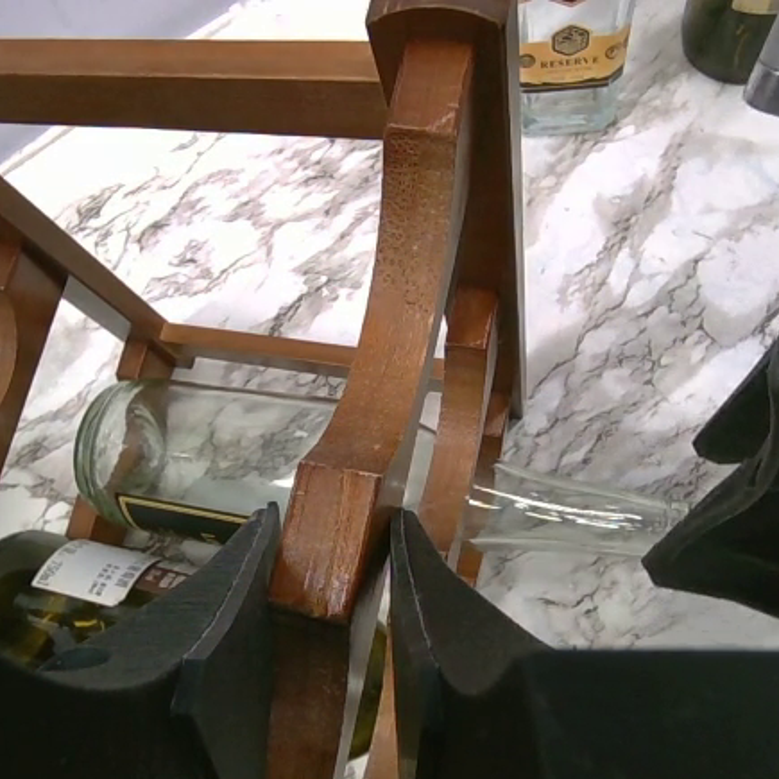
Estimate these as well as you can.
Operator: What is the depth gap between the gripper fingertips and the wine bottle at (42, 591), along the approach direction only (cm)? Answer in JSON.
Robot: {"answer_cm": 7.2}
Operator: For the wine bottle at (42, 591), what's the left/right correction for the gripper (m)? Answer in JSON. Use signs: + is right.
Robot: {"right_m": -0.144}
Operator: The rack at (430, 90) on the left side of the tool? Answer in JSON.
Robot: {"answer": false}
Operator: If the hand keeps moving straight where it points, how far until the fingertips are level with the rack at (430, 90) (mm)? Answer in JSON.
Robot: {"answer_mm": 63}
